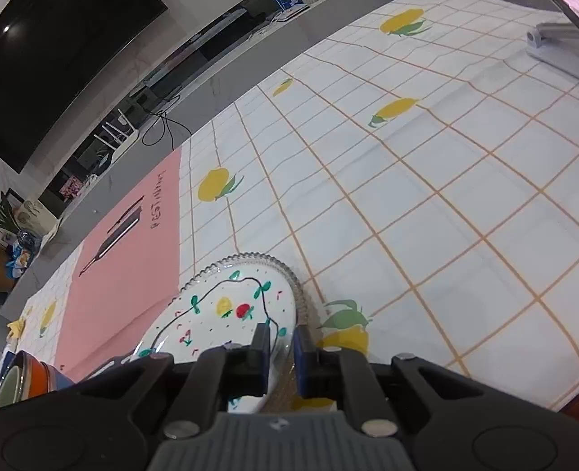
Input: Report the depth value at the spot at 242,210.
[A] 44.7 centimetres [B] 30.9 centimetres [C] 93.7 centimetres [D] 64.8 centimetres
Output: B
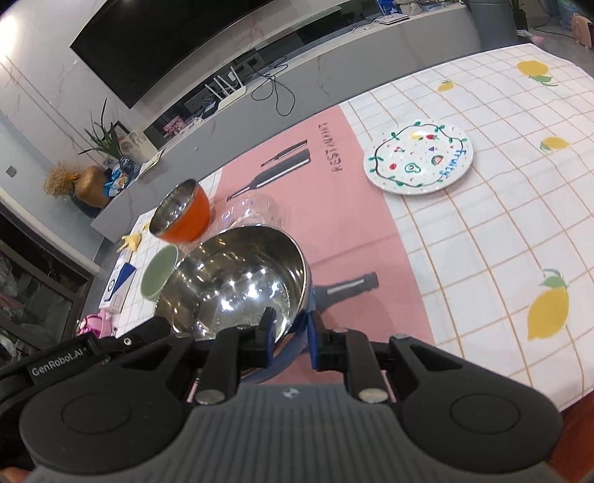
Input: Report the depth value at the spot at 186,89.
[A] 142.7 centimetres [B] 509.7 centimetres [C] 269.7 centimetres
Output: A
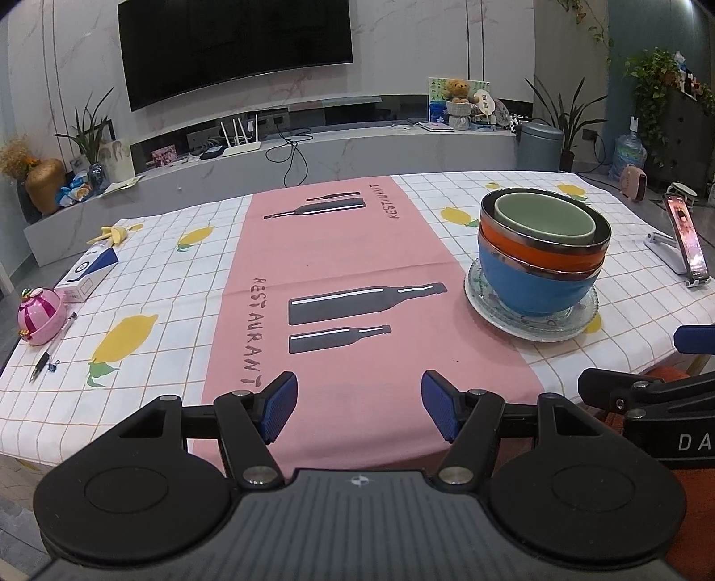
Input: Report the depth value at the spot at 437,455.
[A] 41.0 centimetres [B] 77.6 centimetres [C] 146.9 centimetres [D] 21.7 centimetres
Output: D
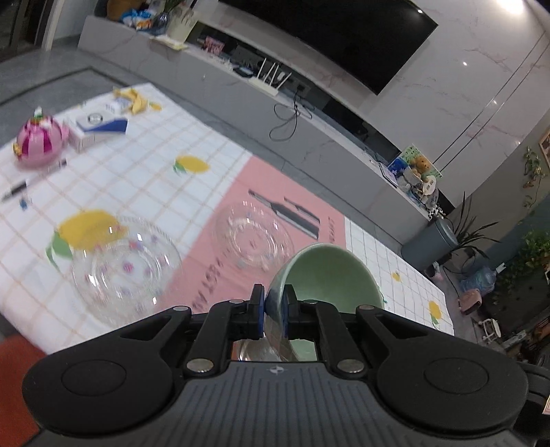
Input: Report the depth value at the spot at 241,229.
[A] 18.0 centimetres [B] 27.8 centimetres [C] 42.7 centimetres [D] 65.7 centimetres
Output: C
